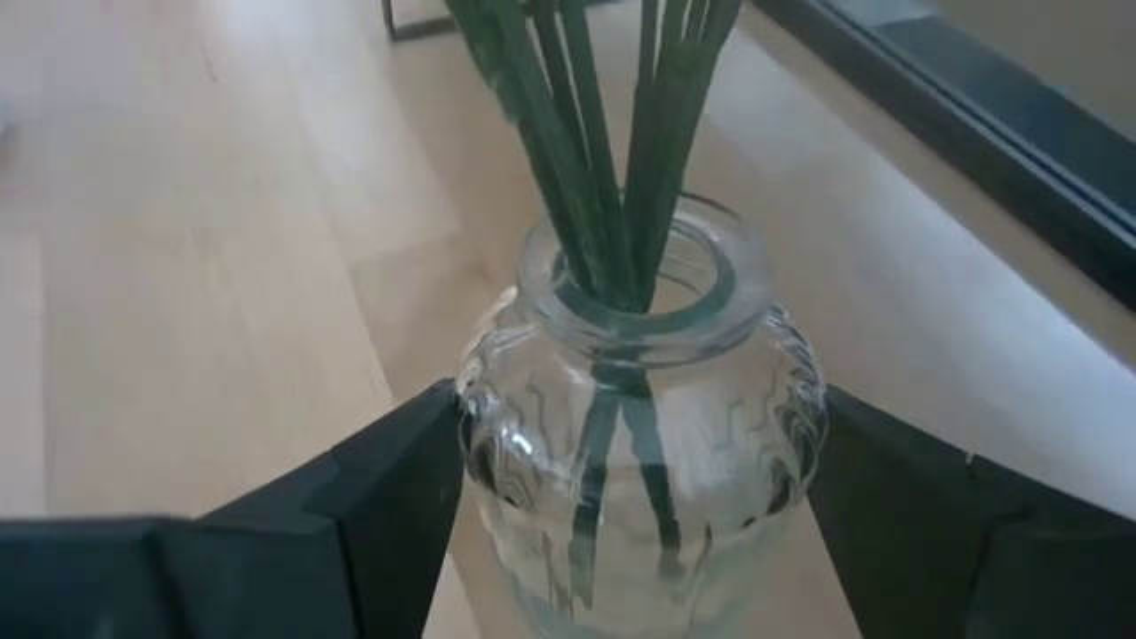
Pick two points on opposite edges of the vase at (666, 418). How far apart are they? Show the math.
Physical size ≈ 5.8 cm
Edge pixels: (463, 430), (824, 410)
Size in the image = sqrt((824 - 463)^2 + (430 - 410)^2) = 362 px
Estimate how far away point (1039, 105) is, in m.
0.306
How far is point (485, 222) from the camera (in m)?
0.234
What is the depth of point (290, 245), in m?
0.216
